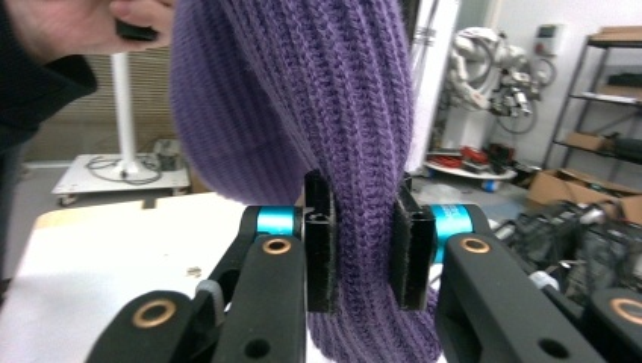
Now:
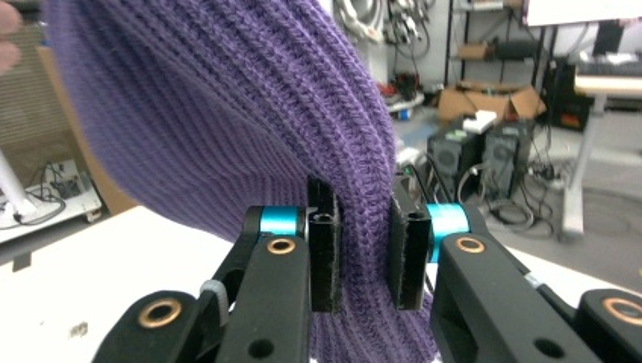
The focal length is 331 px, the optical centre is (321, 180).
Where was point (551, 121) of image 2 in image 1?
out of view
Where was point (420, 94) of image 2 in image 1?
[512, 169]
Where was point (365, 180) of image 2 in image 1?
moved
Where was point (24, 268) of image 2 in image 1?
[150, 209]
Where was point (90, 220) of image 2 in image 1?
[174, 194]
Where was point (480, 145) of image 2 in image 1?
[576, 240]
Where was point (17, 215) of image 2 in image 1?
[124, 172]
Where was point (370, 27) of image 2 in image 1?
[477, 92]
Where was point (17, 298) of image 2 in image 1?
[147, 230]
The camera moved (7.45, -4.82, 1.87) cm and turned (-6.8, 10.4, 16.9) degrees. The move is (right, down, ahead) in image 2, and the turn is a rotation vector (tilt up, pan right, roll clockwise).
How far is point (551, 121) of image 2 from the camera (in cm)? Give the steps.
Same point in image 1: out of view, so can't triangulate
Estimated depth ≈ 242.9 cm
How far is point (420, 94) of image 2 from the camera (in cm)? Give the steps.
Same point in image 1: (512, 169)
Lens distortion: small
Corrected for the turn = (512, 169) rotated by (6.8, -10.4, -16.9) degrees = (426, 89)
Parallax in x = 426 - 420 = 6 px, too small to triangulate
Estimated depth ≈ 314.0 cm
